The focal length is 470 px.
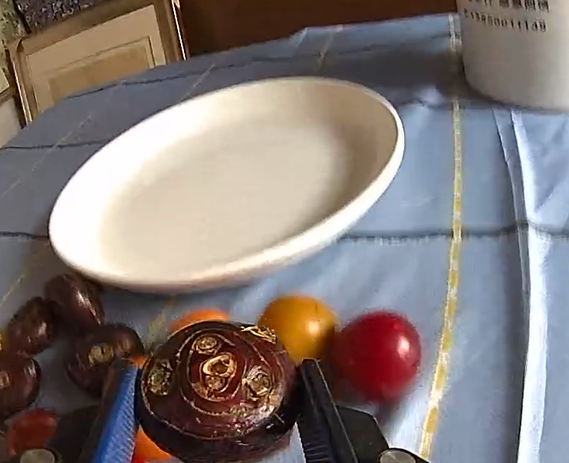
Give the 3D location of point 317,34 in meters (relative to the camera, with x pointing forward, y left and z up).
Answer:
(0.602, -0.050, 0.265)

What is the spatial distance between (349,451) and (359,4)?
3.834 feet

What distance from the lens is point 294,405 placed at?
0.108m

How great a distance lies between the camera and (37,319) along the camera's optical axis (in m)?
0.255

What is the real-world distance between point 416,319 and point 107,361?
155mm

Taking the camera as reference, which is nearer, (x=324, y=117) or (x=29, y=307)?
(x=29, y=307)

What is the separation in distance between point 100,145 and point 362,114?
314 mm

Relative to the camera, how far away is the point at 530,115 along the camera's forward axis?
341 mm

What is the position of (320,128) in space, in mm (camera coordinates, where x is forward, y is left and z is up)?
(376, -30, 83)

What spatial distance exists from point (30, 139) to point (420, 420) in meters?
0.630

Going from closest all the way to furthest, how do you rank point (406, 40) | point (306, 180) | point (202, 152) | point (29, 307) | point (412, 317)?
point (412, 317), point (29, 307), point (306, 180), point (202, 152), point (406, 40)

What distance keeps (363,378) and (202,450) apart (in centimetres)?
9.5

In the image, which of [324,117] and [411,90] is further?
[411,90]

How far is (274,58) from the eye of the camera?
567 mm

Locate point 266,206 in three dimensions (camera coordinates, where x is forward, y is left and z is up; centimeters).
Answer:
(31.8, 1.2, 1.7)

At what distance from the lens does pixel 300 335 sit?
0.648ft

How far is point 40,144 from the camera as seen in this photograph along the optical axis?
56.8cm

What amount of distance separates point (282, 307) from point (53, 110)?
64.5cm

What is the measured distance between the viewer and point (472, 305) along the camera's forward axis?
0.219 metres

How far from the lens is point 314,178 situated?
0.329 meters

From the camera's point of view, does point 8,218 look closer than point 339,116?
No

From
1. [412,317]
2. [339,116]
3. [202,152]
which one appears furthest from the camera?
[202,152]

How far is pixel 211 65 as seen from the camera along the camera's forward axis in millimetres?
617
